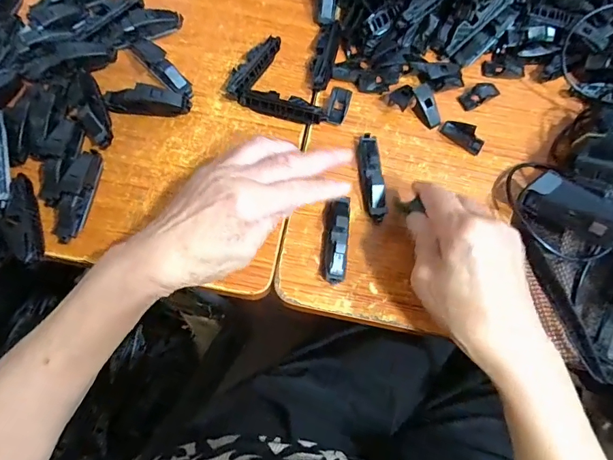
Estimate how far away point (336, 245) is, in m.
0.329
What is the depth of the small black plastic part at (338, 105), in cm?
38.6
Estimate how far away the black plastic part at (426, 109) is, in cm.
38.8
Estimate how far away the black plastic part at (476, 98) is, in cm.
40.3
